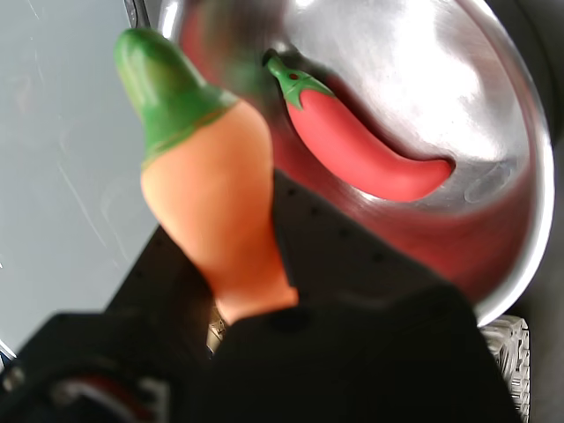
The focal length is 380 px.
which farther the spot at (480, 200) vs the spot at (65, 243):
the spot at (65, 243)
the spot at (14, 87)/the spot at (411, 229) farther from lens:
the spot at (14, 87)
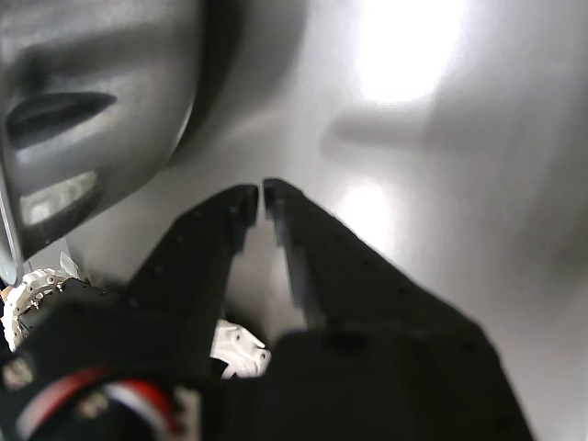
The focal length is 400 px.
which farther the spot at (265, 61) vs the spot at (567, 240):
the spot at (265, 61)
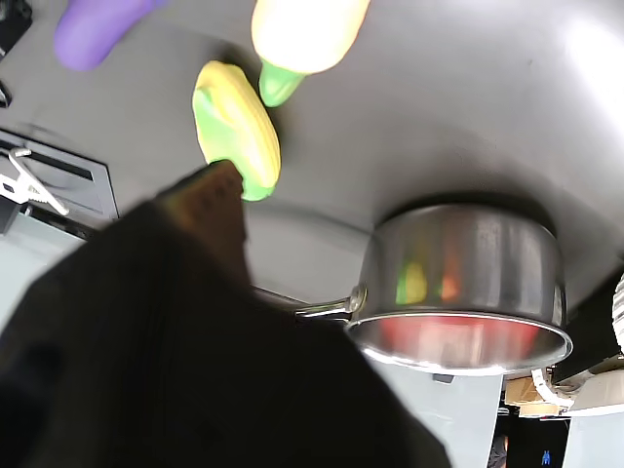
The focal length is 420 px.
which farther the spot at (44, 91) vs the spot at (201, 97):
the spot at (44, 91)
